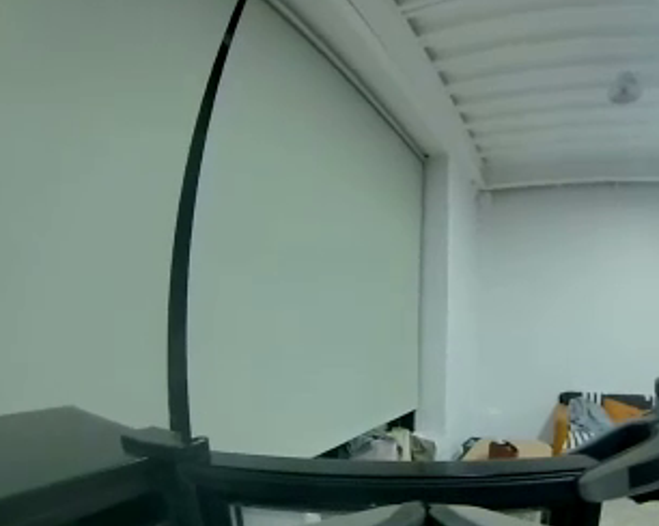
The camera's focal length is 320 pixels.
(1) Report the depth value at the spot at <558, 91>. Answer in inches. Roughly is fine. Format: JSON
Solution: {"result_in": 76}
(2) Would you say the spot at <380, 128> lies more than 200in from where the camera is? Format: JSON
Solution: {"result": false}
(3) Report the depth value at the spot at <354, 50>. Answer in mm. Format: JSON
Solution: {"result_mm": 1671}
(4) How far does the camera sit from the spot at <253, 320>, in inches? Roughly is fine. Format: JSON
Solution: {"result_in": 47}
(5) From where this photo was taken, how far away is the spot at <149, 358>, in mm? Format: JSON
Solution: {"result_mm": 918}
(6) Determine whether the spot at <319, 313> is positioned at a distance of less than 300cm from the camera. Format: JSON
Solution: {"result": true}
